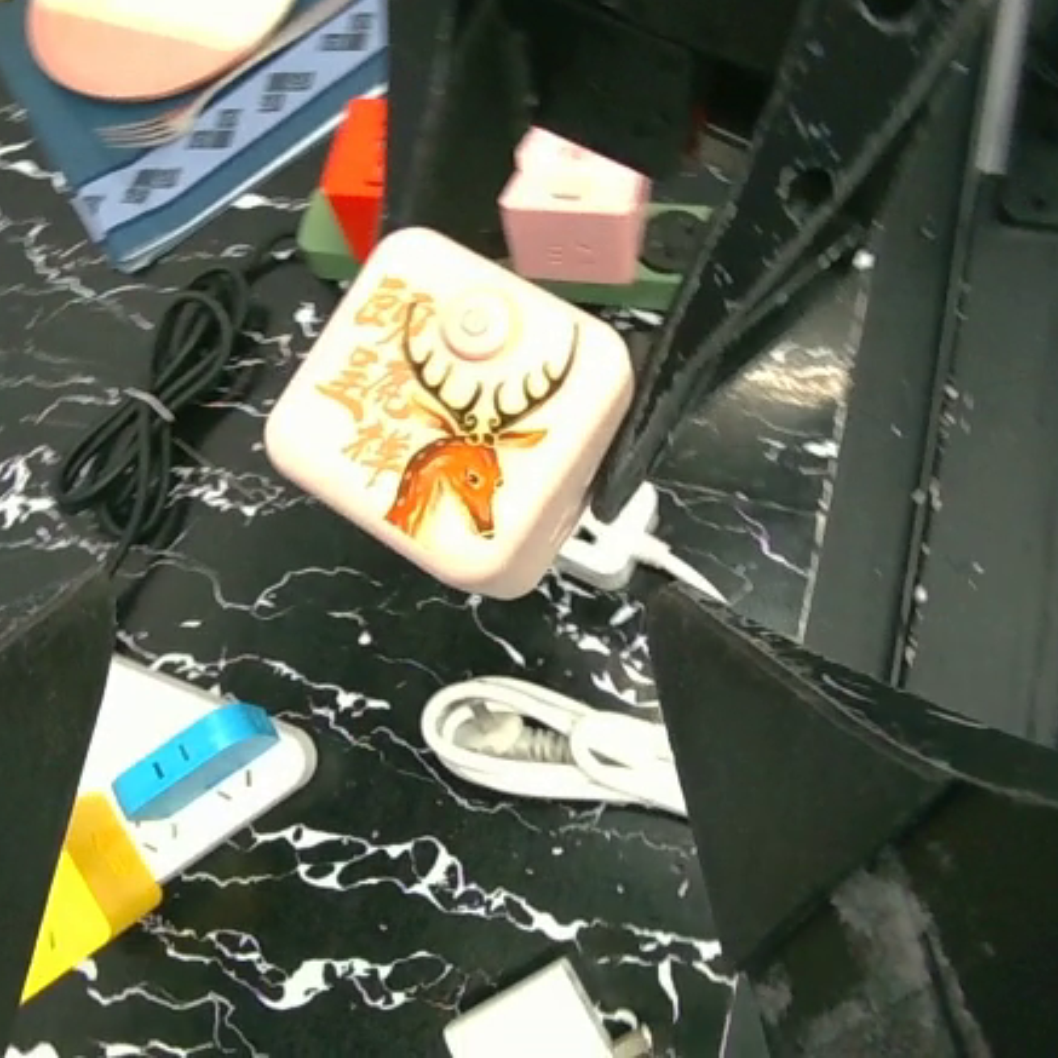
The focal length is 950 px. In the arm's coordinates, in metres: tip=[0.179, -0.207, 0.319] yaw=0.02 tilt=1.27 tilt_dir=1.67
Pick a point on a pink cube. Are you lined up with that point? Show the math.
Pink cube: at (572, 209)
Spot straight below the gripper: (550, 779)
Offset right in the picture ≈ 0.031 m
Offset up in the picture ≈ 0.236 m
Picture right, in the arm's axes = (cos(yaw), sin(yaw)) = (cos(0.02), sin(0.02)) = (1.000, 0.020)
Picture up, in the arm's axes = (-sin(yaw), cos(yaw)) = (-0.020, 1.000)
Move = offset right · picture right + offset up · picture up = 0.031 · (1.000, 0.020) + 0.236 · (-0.020, 1.000) = (0.026, 0.237) m
New position = tip + move = (0.179, -0.207) + (0.026, 0.237) = (0.205, 0.030) m
Distance to move = √(0.026² + 0.237²) = 0.238 m
Lined up (within 0.02 m)? 0.238 ≥ 0.02, so no
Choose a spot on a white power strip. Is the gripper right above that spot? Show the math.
White power strip: at (148, 705)
Spot straight below the gripper: (550, 779)
Offset right in the picture ≈ -0.182 m
Offset up in the picture ≈ 0.035 m
Picture right, in the arm's axes = (cos(yaw), sin(yaw)) = (cos(0.02), sin(0.02)) = (1.000, 0.020)
Picture up, in the arm's axes = (-sin(yaw), cos(yaw)) = (-0.020, 1.000)
Move = offset right · picture right + offset up · picture up = -0.182 · (1.000, 0.020) + 0.035 · (-0.020, 1.000) = (-0.183, 0.031) m
New position = tip + move = (0.179, -0.207) + (-0.183, 0.031) = (-0.004, -0.176) m
Distance to move = √((-0.183)² + 0.031²) = 0.186 m
Lined up (within 0.02 m)? 0.186 ≥ 0.02, so no
